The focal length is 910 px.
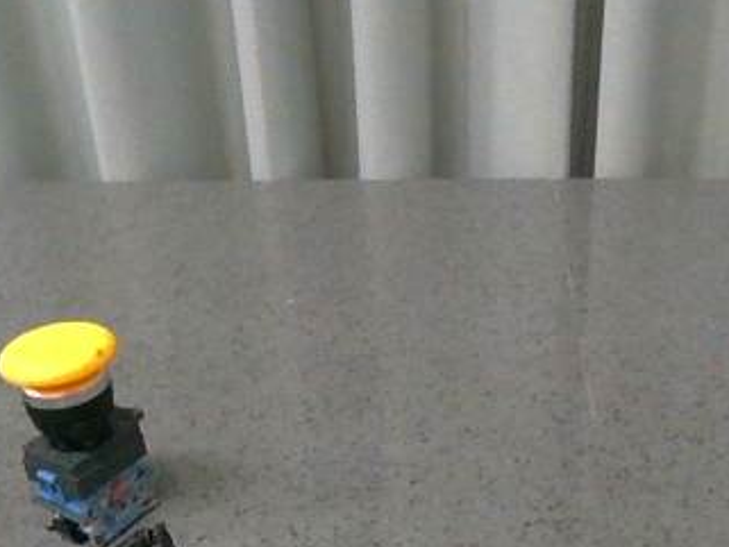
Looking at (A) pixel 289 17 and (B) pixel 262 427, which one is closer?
(B) pixel 262 427

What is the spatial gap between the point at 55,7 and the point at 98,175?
12.5 centimetres

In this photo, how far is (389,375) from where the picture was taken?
432 mm

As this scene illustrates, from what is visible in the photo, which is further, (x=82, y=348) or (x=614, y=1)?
(x=614, y=1)

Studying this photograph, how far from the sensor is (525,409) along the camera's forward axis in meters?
0.400

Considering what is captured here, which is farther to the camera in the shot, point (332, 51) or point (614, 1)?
point (332, 51)

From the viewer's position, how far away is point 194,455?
0.383 metres

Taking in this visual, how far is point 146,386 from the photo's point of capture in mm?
434

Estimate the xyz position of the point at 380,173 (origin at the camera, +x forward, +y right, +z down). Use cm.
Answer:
(69.9, 1.4, -7.5)

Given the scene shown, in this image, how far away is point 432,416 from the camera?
399 mm

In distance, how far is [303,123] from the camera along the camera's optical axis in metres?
0.700

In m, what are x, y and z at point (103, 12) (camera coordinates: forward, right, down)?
(0.664, -0.180, -0.181)

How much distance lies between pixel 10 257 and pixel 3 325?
91 mm

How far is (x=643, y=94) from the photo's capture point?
2.138 feet

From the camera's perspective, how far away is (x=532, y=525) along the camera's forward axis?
33.0 cm

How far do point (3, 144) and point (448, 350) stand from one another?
44.7 centimetres

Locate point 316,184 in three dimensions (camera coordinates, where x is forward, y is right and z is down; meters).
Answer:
(0.670, -0.033, -0.063)

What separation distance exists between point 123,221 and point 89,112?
0.118 m

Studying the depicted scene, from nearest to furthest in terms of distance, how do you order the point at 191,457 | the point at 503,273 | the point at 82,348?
1. the point at 82,348
2. the point at 191,457
3. the point at 503,273

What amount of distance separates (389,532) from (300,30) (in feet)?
1.439

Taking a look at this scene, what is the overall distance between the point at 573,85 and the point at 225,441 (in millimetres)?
408

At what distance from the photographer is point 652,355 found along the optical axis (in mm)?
434

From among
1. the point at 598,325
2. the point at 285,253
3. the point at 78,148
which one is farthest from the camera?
the point at 78,148
